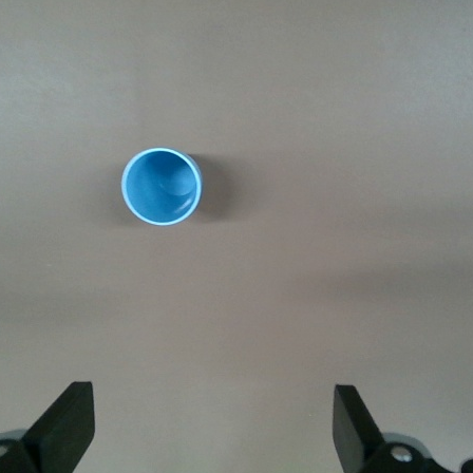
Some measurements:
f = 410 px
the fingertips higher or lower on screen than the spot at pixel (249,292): lower
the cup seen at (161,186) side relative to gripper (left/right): left
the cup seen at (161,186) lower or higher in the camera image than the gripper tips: higher
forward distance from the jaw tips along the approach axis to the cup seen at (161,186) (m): 0.357
